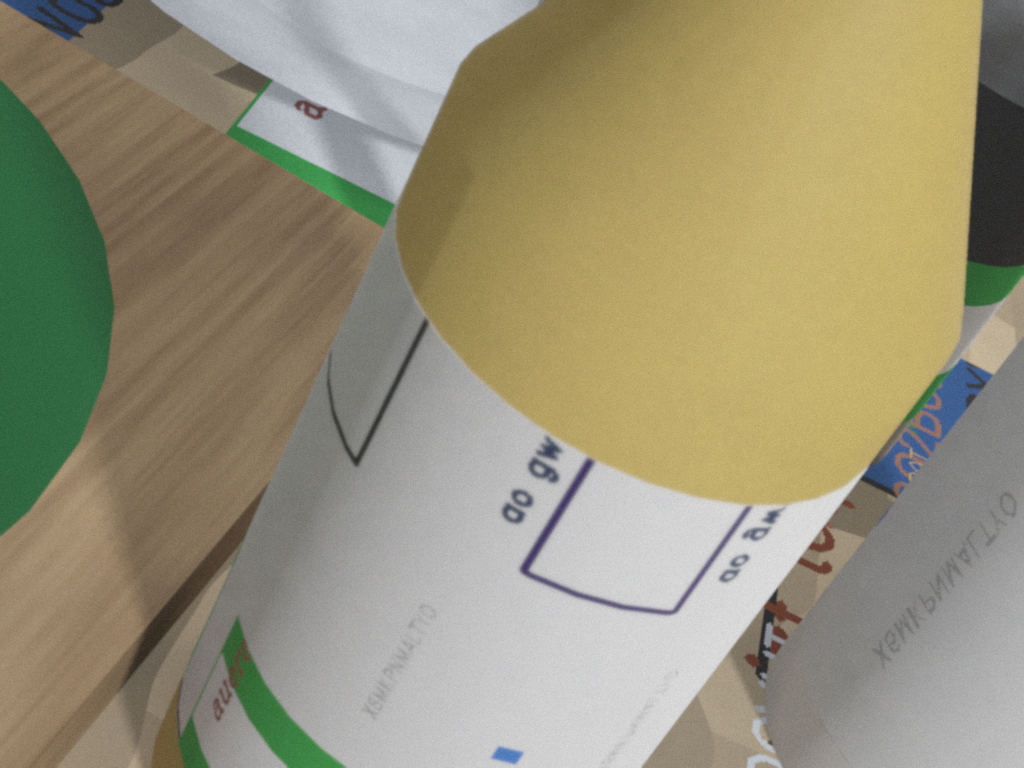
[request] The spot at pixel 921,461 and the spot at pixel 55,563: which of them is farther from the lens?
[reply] spot at pixel 921,461
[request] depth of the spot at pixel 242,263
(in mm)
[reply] 332
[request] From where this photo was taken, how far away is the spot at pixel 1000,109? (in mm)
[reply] 330
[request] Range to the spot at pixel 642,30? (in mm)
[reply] 171
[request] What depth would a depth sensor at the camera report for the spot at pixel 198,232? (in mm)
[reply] 334
